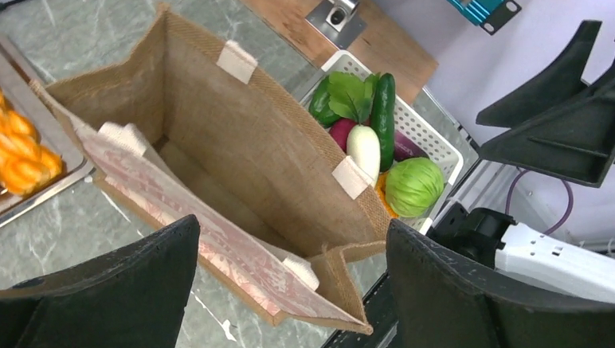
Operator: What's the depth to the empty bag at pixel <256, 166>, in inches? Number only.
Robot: 18.1
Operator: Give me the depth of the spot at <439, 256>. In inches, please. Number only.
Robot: 3.9
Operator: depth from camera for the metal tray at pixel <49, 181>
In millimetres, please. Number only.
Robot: 464
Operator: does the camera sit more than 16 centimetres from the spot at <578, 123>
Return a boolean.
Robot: True
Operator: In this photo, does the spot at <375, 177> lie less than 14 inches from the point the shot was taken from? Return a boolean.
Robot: False
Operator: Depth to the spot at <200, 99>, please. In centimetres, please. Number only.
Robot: 41.6
